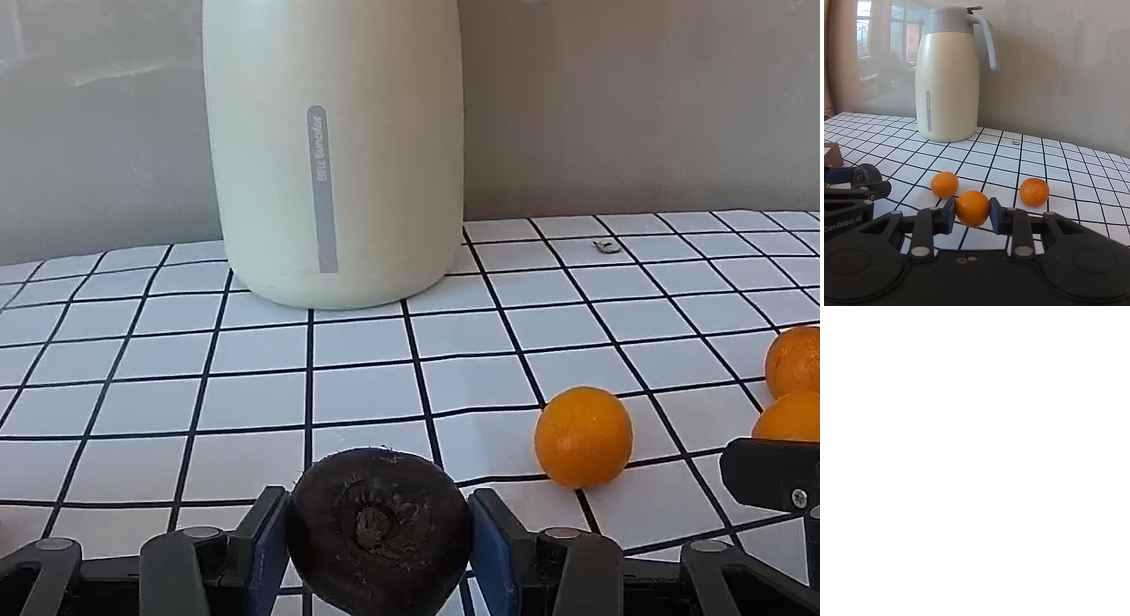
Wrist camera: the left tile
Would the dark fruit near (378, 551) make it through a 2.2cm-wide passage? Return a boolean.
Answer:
false
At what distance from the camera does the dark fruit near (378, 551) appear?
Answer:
132mm
